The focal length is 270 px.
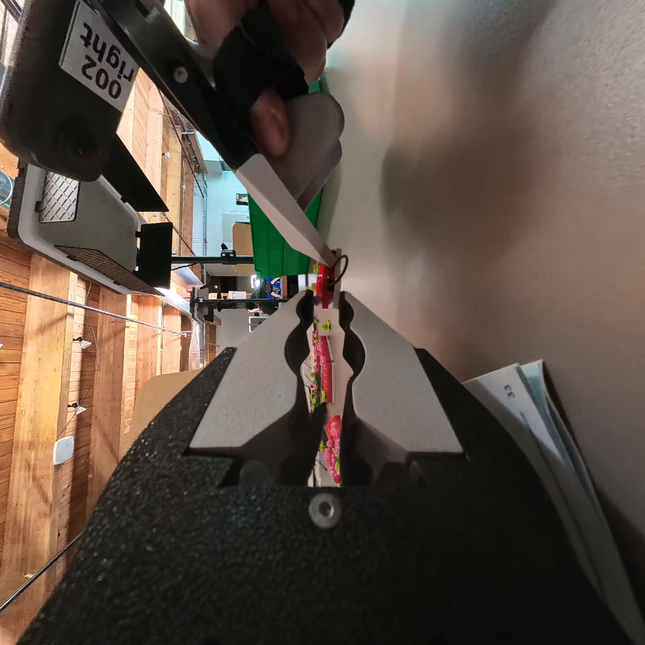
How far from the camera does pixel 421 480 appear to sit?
0.194 ft

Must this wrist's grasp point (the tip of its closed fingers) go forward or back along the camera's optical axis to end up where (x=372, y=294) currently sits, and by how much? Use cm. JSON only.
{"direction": "forward", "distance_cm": 5.1}

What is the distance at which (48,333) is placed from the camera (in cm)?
292.4

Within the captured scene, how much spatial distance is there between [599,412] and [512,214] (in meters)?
0.059

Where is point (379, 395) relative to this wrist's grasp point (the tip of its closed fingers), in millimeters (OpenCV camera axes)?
(16, 36, -75)

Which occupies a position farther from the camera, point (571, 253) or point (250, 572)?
point (571, 253)

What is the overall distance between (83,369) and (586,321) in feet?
16.645

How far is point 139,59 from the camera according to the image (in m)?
0.121

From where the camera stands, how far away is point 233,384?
81 mm

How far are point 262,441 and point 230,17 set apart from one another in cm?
15.5

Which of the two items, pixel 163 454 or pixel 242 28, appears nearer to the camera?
pixel 163 454

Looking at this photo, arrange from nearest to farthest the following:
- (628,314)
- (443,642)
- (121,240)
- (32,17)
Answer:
1. (443,642)
2. (628,314)
3. (32,17)
4. (121,240)

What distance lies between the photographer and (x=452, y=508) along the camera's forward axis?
50 millimetres

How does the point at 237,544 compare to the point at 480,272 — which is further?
the point at 480,272

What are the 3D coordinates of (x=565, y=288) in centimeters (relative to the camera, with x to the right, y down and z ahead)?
(6.3, -0.9, 7.0)

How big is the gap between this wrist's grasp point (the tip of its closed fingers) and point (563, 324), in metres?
0.104

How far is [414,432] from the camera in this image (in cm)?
6.8

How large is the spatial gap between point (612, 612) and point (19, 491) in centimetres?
436.5

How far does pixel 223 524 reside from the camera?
0.048 meters

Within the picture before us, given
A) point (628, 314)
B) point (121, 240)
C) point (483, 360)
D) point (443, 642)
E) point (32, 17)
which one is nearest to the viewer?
point (443, 642)

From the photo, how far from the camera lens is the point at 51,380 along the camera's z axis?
2.873 meters

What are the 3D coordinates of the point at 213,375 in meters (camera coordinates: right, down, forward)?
(-0.034, 0.016, 0.084)

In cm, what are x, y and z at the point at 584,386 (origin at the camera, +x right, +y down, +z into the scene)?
(6.4, 1.6, 6.6)

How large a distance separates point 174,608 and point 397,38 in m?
0.247

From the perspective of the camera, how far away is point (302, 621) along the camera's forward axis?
3.8 cm

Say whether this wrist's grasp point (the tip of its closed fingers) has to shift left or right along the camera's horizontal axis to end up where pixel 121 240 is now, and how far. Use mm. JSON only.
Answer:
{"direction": "left", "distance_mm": 442}

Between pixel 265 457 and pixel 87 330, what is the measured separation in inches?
200.47
